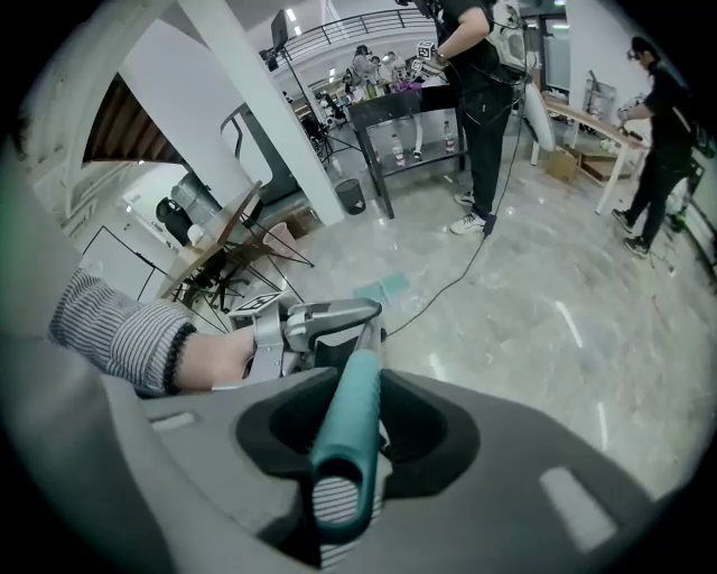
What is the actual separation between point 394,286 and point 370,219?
74.2cm

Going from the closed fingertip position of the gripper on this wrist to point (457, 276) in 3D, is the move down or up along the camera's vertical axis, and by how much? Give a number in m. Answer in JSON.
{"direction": "up", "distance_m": 0.100}

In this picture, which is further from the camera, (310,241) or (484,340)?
(310,241)

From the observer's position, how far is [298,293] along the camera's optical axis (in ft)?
4.146

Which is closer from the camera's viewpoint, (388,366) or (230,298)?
(388,366)

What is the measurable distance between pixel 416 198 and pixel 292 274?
1284 mm

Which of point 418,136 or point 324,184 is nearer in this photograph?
point 418,136

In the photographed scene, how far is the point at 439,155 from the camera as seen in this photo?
3.345 feet

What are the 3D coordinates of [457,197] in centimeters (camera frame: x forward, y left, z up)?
(118.2, -79.8, 70.9)

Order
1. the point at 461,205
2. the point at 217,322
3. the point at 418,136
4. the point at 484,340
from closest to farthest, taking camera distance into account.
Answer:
the point at 484,340
the point at 418,136
the point at 461,205
the point at 217,322

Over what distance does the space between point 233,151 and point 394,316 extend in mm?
2161

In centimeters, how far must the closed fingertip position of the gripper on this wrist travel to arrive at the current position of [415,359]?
77.1

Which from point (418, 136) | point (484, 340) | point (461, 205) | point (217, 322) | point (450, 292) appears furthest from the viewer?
point (217, 322)

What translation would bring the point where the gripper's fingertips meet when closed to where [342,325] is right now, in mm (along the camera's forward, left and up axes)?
(81, 13, 6)

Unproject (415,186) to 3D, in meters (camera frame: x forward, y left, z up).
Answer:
(1.494, -0.545, 0.969)

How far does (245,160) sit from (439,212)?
1941mm

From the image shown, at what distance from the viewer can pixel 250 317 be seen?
18.4cm

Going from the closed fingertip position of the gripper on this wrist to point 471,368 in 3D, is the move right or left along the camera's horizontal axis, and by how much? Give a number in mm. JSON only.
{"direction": "right", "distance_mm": 515}

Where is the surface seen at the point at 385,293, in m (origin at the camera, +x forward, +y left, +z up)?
(0.999, -0.155, -0.052)

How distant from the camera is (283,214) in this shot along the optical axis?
4.858 feet

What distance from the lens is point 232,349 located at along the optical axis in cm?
13.8

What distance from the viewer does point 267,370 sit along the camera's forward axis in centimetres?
12.5

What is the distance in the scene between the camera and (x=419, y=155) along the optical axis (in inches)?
41.38

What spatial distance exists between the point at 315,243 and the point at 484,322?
143.0cm

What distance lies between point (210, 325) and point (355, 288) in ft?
5.840

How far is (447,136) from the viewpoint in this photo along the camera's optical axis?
3.058 ft

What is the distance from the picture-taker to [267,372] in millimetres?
123
